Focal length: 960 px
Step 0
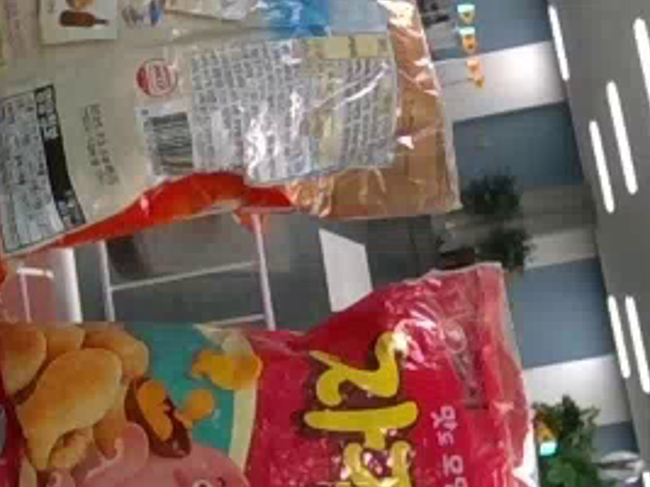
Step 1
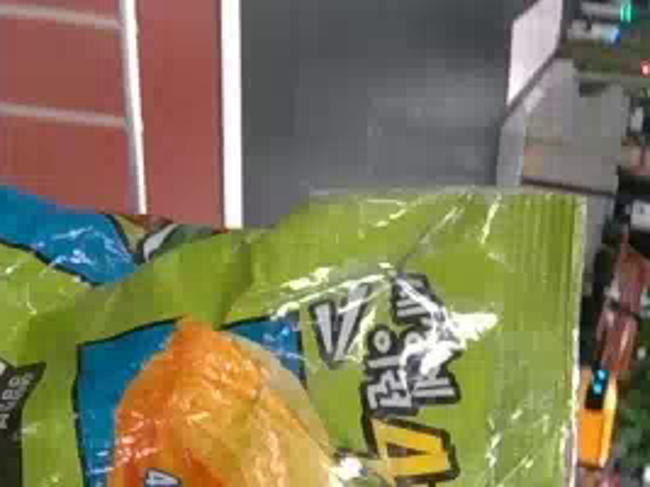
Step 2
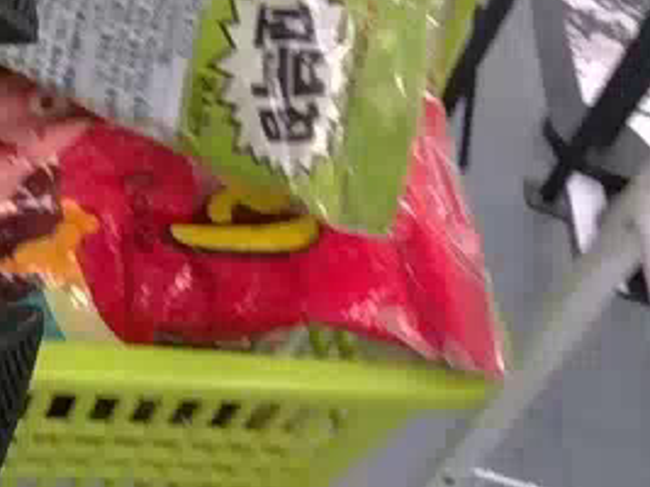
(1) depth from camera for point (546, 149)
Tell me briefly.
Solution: 236.0 centimeters, roughly.
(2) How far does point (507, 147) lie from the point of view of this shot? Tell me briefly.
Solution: 230.3 centimeters or so.
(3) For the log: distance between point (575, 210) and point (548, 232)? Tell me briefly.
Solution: 11.4 centimeters
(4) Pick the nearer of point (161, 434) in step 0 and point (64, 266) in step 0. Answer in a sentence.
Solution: The nearer one is point (161, 434) in step 0.
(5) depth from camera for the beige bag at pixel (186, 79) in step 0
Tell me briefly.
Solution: Around 37.5 centimeters.
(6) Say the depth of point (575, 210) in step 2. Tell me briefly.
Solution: 215.1 centimeters, roughly.
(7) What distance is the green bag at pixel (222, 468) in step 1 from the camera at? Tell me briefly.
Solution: Around 18.7 centimeters.
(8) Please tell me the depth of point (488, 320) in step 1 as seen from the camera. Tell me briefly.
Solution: Estimated at 20.1 centimeters.
